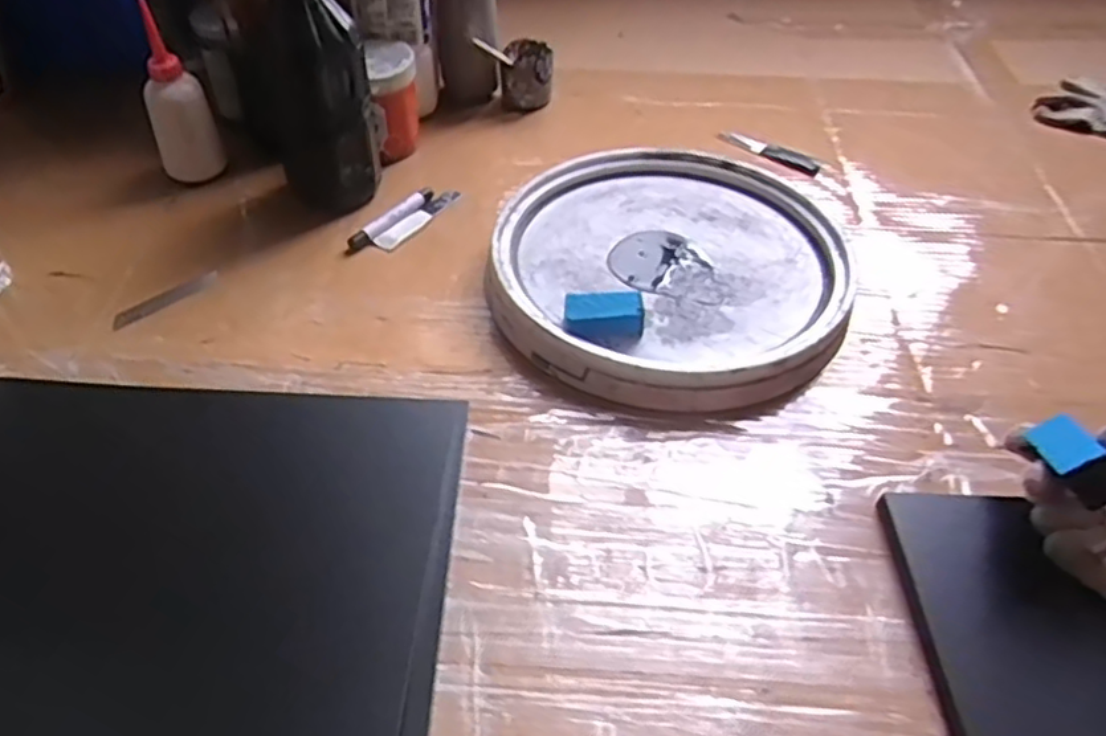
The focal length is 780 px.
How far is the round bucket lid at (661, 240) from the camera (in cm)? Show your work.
Edge pixels: (483, 280), (855, 280)
Real size ≈ 31.6 cm
Apparent size = 855 - 483 = 372 px
Distance = focal length * real size / apparent size = 780 * 31.6 / 372 = 66.3 cm
